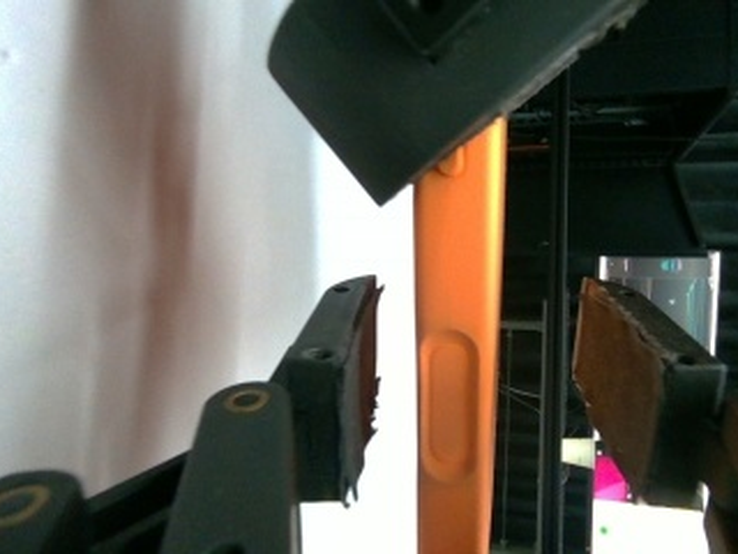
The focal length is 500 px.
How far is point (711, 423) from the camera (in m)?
0.070
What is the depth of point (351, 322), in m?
0.084
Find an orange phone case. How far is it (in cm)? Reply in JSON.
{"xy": [460, 190], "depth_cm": 6.8}
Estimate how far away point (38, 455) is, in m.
0.097
